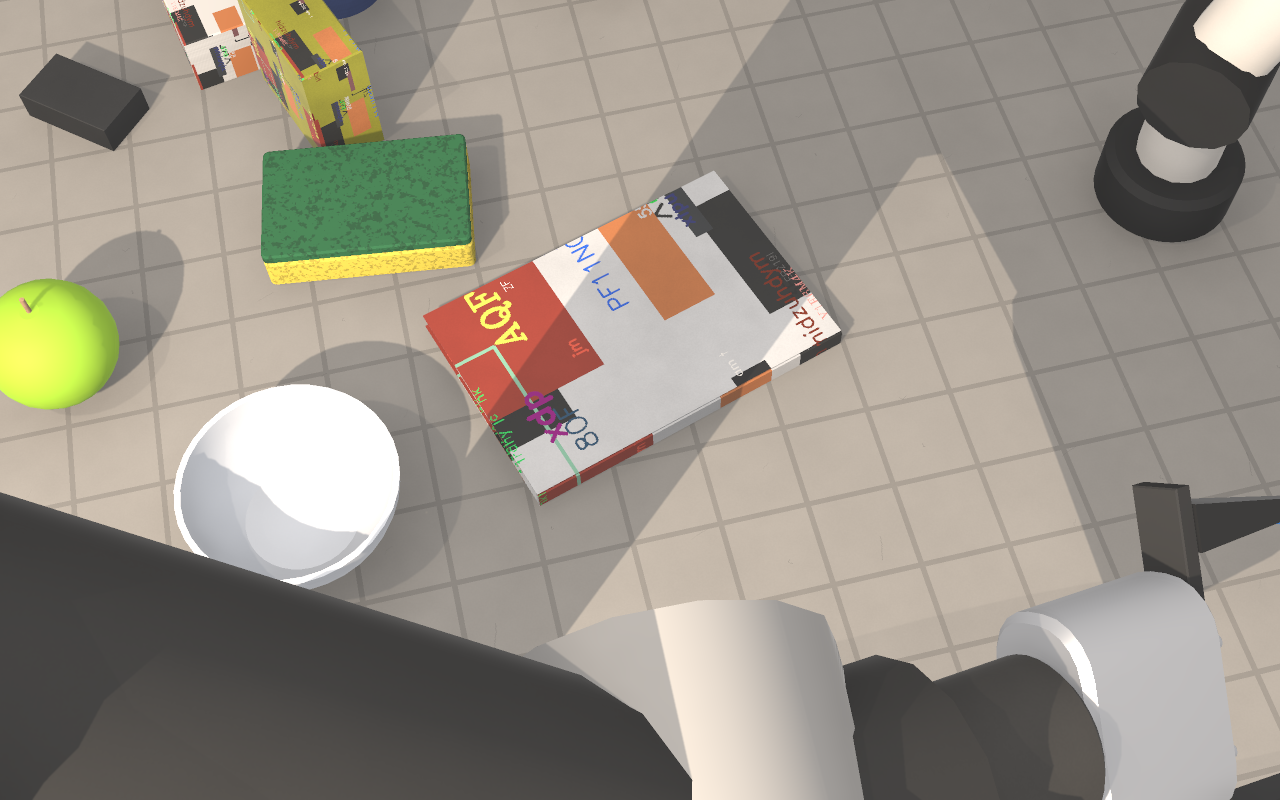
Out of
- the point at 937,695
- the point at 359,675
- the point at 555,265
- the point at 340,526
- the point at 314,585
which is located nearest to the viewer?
the point at 359,675

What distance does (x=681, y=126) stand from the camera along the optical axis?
34.92 inches

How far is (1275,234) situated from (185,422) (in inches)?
22.66

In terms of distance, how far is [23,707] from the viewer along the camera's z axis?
0.294 metres

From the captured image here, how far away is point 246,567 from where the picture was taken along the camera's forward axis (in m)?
0.744

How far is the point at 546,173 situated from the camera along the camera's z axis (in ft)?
2.863

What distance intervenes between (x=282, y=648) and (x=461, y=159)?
0.547 metres

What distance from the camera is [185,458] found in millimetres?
742

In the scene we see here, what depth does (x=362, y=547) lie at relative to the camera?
71.7 centimetres

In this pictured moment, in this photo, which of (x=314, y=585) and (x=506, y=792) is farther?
(x=314, y=585)

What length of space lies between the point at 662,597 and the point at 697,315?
0.152 m

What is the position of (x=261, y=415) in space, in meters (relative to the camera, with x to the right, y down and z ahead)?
(-0.183, 0.007, 0.767)

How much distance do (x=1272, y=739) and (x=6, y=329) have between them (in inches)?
24.20

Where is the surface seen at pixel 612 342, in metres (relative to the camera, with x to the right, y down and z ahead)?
(-0.014, -0.029, 0.805)

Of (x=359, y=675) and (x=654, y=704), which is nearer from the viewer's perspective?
(x=359, y=675)

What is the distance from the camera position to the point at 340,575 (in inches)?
28.45

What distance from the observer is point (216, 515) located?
29.76 inches

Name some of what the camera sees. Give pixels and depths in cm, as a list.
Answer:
- book (629, 334): 80.7 cm
- bowl (289, 484): 77.6 cm
